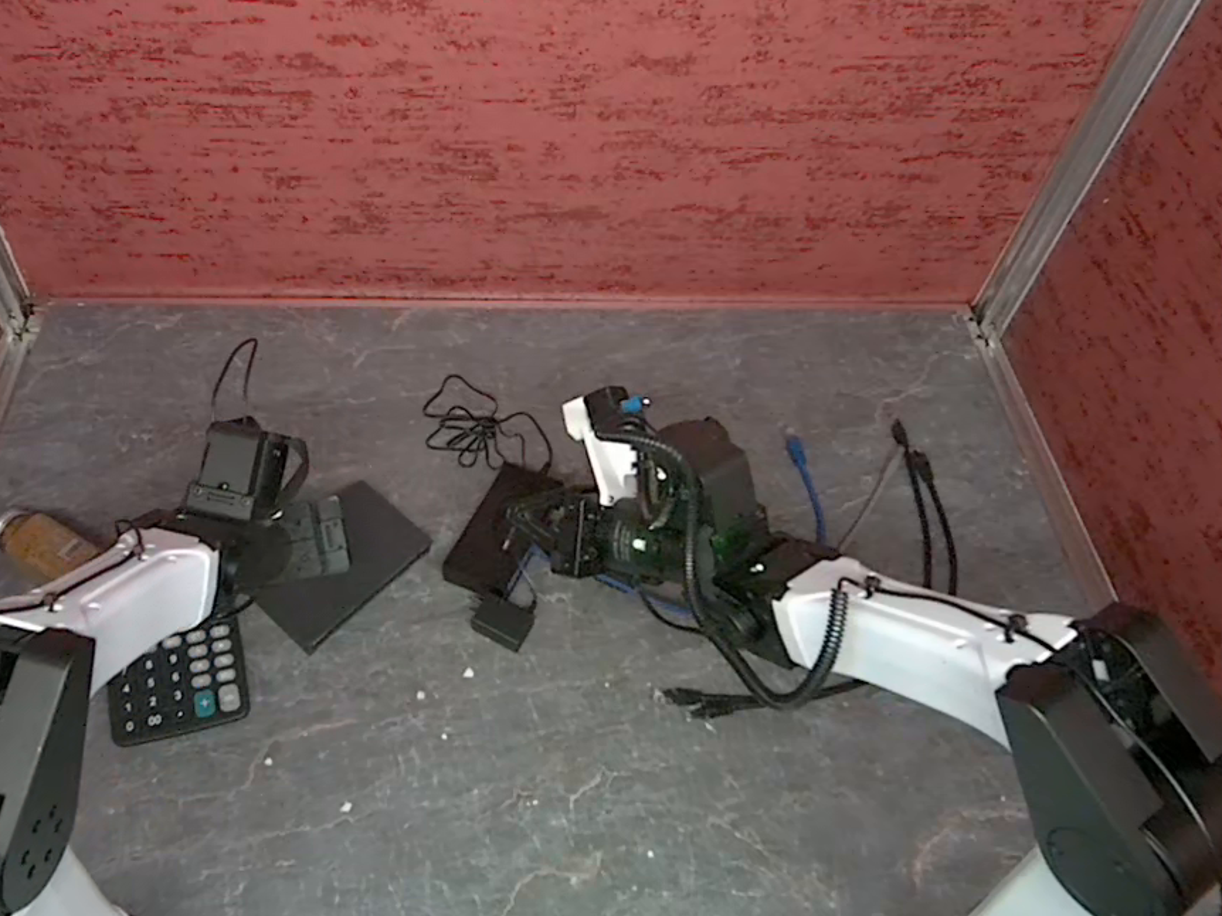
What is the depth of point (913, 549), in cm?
103.4
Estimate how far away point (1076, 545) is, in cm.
110.0
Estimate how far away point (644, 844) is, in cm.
84.6
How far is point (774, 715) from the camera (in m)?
0.915
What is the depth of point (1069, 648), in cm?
50.8
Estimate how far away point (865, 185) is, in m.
1.140
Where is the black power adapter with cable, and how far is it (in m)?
(464, 414), 1.131 m
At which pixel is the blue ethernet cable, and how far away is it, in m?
(791, 438), 1.114 m
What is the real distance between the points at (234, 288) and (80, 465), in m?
0.298
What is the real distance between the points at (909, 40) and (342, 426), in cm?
69.6
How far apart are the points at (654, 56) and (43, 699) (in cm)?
81.2
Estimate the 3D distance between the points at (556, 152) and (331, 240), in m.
0.279
